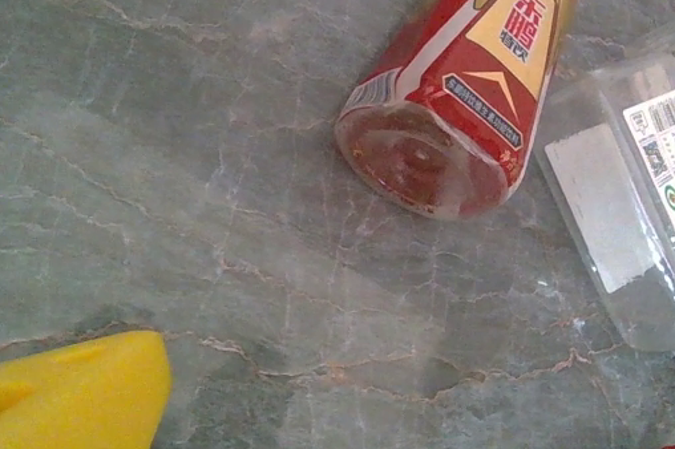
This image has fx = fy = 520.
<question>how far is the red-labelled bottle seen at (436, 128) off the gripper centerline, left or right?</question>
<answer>right 4 mm</answer>
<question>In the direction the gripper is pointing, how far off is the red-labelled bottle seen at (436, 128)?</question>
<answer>94 mm</answer>
